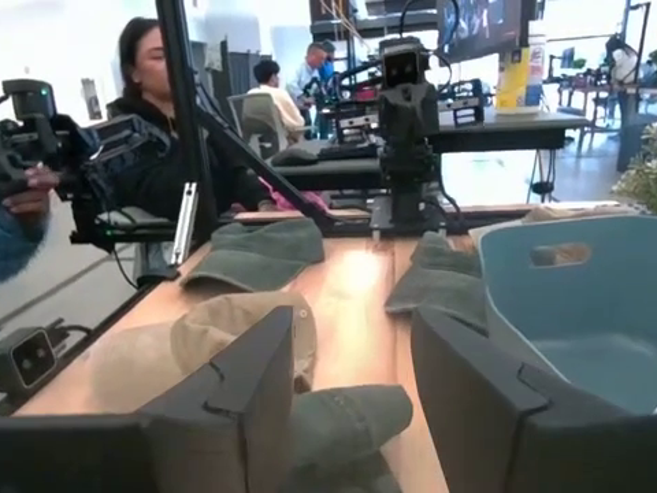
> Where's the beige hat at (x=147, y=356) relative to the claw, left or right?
Left.
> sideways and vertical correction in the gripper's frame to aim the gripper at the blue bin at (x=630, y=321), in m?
0.269 m to the right and 0.143 m down.
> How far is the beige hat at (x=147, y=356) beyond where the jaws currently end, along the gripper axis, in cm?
22.2 cm.
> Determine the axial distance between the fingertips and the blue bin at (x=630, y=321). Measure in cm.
25.1 cm.
